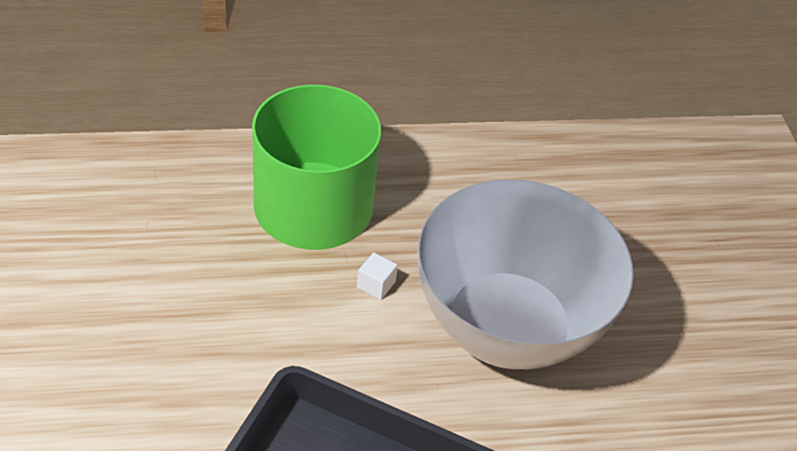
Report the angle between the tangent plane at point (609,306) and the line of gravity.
Around 22 degrees
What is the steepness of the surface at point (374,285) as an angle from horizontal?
Around 89 degrees
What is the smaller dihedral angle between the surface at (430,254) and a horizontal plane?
Around 69 degrees
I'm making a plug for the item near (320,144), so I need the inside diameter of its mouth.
Around 100 mm
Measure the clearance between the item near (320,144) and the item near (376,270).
Around 36 mm
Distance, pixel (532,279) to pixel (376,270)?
Around 133 mm
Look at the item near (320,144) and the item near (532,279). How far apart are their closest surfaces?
Around 69 mm
